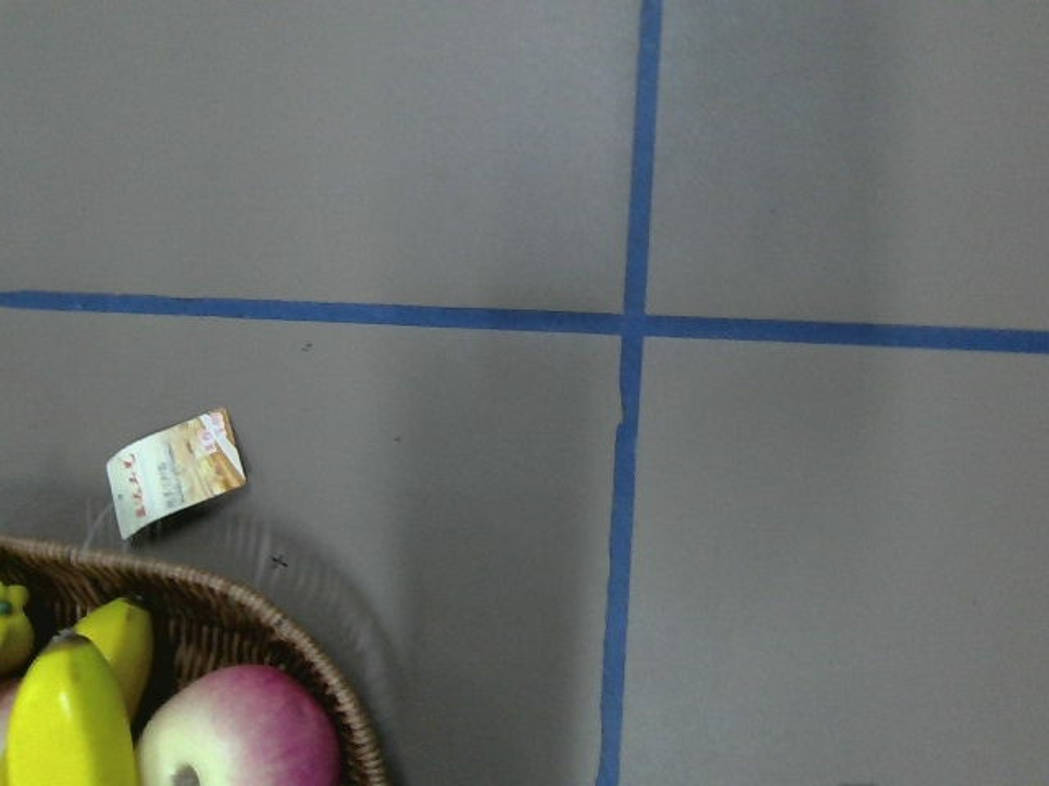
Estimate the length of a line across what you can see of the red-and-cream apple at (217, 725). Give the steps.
Real size ≈ 7.2 cm
Edge pixels: (146, 725), (331, 725)
Apparent size = 331 − 146 = 185 px
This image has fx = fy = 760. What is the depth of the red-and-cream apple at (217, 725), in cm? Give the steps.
Distance = focal length × real size ÷ apparent size = 760 × 7.2 ÷ 185 = 29.6 cm
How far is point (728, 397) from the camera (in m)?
0.340
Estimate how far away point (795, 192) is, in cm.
34.0
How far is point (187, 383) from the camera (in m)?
0.384
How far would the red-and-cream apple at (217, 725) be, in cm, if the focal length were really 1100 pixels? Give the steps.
Distance = focal length × real size ÷ apparent size = 1100 × 7.2 ÷ 185 = 42.8 cm
